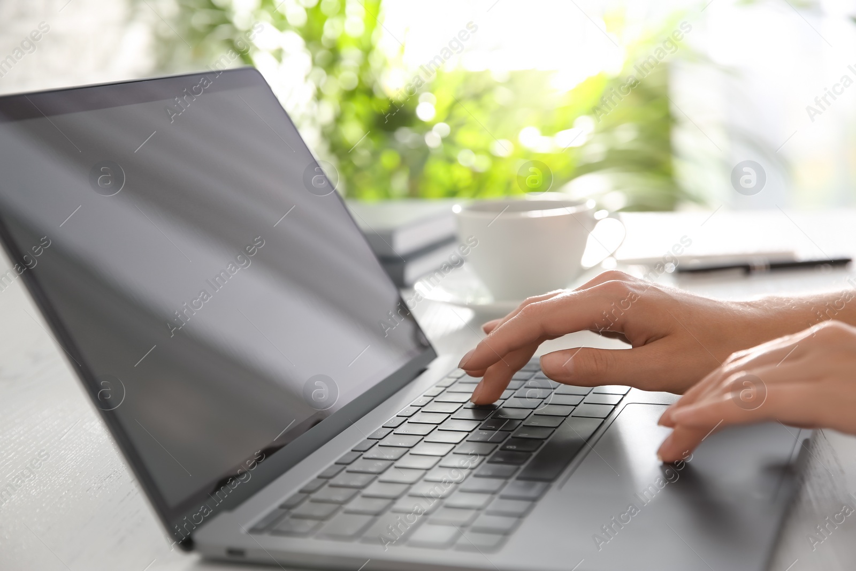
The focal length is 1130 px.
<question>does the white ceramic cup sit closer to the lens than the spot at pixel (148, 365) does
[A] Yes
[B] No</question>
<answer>B</answer>
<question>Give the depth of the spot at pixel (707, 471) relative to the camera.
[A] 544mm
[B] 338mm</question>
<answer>A</answer>
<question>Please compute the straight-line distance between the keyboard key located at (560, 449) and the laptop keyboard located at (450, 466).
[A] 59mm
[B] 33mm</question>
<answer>A</answer>
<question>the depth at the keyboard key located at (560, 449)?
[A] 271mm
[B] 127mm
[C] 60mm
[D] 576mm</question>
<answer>D</answer>
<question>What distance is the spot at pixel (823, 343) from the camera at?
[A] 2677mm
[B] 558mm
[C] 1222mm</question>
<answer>B</answer>
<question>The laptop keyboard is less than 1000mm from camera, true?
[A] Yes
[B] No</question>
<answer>A</answer>
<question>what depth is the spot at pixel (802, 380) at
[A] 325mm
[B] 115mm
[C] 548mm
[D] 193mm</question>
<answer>C</answer>
